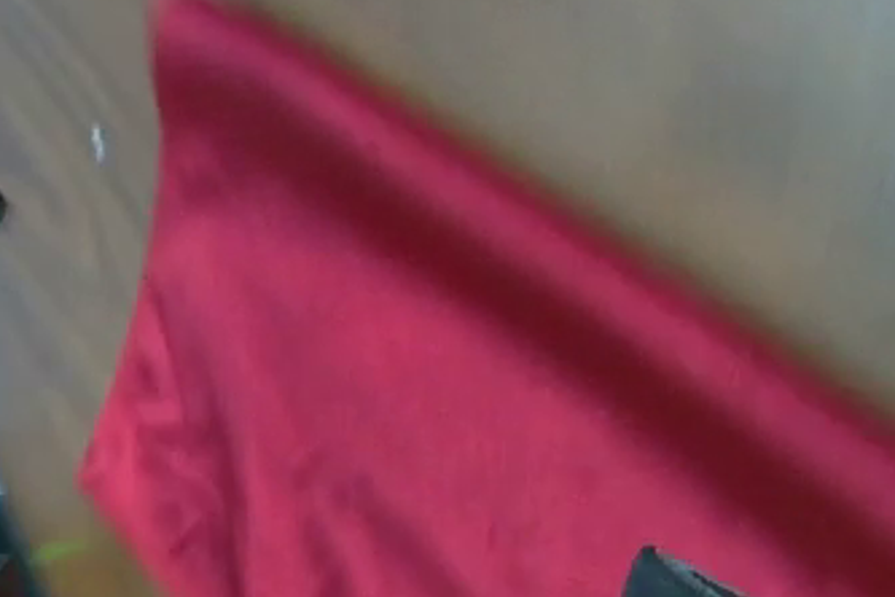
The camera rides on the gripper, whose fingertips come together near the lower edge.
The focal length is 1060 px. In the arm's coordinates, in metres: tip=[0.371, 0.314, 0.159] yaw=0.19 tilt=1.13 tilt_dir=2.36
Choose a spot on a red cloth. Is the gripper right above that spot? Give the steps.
Red cloth: pixel (407, 418)
Where the gripper would land: (782, 514)
Gap right in the picture ~ -0.120 m
Gap up in the picture ~ 0.021 m
Picture right, in the arm's axes = (cos(yaw), sin(yaw)) = (cos(0.19), sin(0.19)) = (0.982, 0.189)
Picture up, in the arm's axes = (-sin(yaw), cos(yaw)) = (-0.189, 0.982)
Move = gap right * picture right + gap up * picture up = -0.120 * (0.982, 0.189) + 0.021 * (-0.189, 0.982) = (-0.122, -0.002) m
New position = tip + move = (0.371, 0.314) + (-0.122, -0.002) = (0.249, 0.312) m
Distance to move = sqrt((-0.122)**2 + (-0.002)**2) = 0.122 m
Lined up (within 0.02 m)? 0.122 >= 0.02, so no
